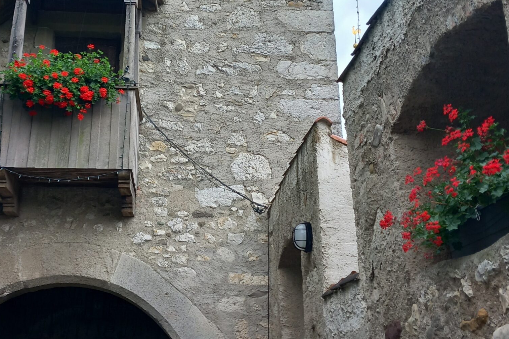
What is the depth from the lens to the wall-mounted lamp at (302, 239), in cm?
460.2
